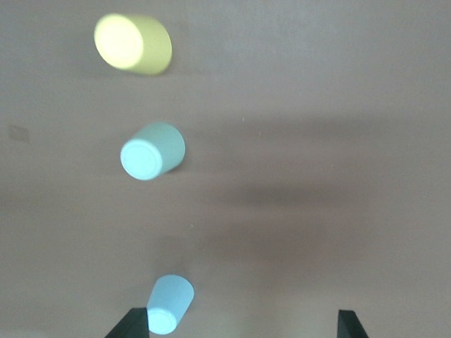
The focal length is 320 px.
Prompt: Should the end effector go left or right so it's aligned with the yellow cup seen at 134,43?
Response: From what I can see, left.

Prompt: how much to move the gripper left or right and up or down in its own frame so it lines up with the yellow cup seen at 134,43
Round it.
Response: Move the gripper 0.14 metres left and 0.22 metres up.

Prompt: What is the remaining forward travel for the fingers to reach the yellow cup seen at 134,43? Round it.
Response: About 0.23 metres, forward only.

